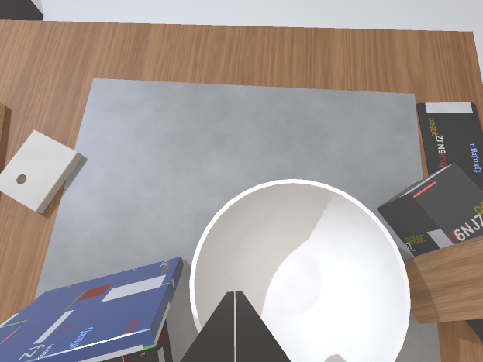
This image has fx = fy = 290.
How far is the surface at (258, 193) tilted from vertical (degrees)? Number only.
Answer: 12
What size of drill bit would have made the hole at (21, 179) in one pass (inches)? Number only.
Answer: 0.4
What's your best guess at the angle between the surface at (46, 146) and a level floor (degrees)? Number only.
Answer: 0
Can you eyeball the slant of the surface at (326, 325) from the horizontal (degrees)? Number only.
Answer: 39
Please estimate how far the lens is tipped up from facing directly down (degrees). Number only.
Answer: 17
